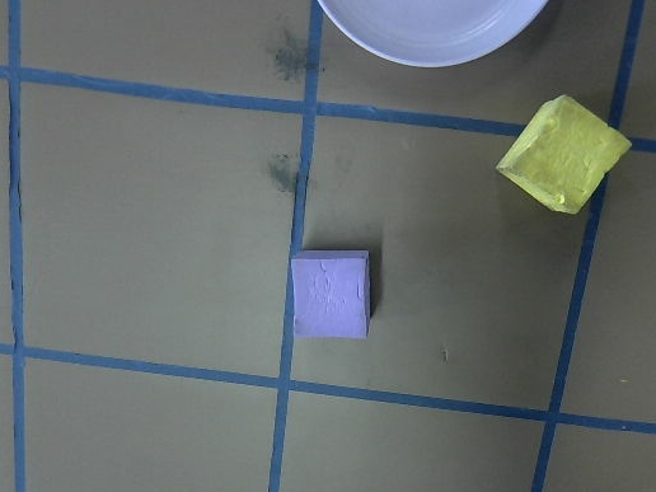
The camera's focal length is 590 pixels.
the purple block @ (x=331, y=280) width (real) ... 6cm
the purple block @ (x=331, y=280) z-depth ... 44cm
